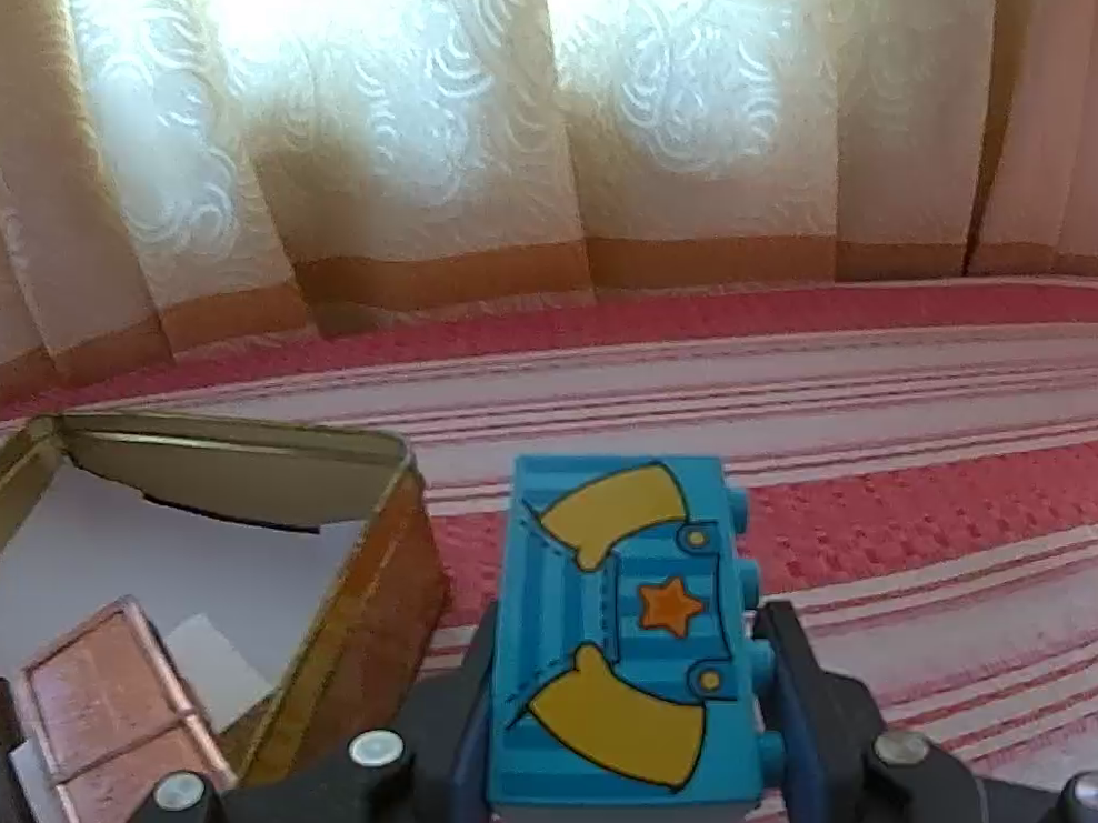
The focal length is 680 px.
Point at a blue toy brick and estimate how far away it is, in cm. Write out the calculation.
Pixel: (629, 672)
Endpoints: (496, 645), (752, 645)
Size in the image = 752 − 496 = 256 px
Real size ≈ 3.8 cm
Distance from the camera = focal length × real size / size in the image = 680 × 3.8 / 256 = 10.1 cm
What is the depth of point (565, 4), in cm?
29.0
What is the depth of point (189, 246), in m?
0.29
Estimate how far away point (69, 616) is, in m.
0.17
